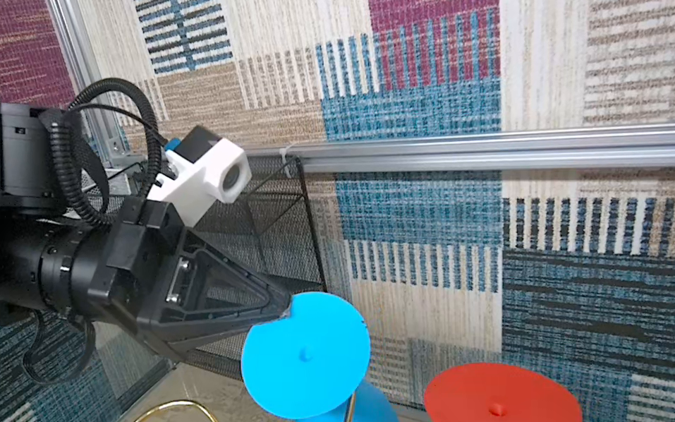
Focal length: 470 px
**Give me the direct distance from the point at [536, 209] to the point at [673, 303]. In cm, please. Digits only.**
16.5

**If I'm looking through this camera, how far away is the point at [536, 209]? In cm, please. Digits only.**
58.0

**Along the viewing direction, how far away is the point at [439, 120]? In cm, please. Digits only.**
58.6

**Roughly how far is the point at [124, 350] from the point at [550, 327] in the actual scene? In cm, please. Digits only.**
73.0

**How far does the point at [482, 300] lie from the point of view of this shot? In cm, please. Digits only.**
64.7

